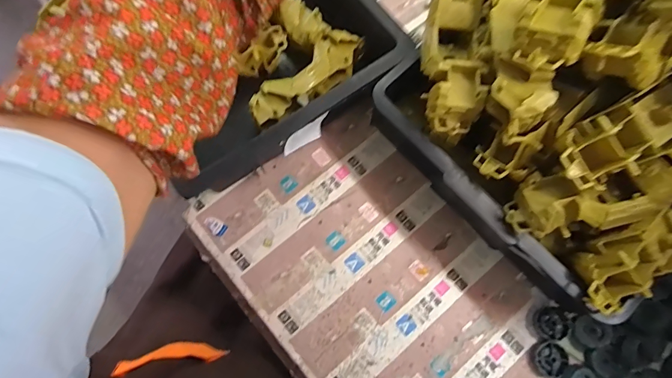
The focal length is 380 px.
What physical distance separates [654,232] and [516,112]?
0.590 ft

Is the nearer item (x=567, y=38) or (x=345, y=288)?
(x=567, y=38)

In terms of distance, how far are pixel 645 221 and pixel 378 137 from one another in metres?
0.296

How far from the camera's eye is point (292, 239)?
1.564 ft

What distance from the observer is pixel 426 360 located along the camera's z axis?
448mm

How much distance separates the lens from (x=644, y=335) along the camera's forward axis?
0.422m

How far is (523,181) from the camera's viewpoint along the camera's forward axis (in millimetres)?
372

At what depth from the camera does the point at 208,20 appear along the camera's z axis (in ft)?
0.796

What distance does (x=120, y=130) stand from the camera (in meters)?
0.205

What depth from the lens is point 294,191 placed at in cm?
49.2

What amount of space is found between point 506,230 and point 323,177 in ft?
0.746

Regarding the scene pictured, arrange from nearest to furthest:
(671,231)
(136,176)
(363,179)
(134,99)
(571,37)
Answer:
1. (134,99)
2. (136,176)
3. (571,37)
4. (671,231)
5. (363,179)

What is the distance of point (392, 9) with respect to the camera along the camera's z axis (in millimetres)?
557

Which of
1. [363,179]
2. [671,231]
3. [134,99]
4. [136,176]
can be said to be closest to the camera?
[134,99]

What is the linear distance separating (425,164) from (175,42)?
1.153 ft

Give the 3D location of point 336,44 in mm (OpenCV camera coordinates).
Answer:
(0, -183, 483)

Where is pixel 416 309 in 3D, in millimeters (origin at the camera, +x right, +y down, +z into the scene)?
(98, 146, 461)

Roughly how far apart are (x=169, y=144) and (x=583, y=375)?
49.3 cm

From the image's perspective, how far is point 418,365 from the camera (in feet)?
1.460

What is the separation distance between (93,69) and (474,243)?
0.437m

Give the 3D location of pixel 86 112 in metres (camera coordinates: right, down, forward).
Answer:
(-0.128, -0.039, 0.195)

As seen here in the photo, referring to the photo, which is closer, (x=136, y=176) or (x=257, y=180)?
(x=136, y=176)

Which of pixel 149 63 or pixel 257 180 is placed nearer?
pixel 149 63
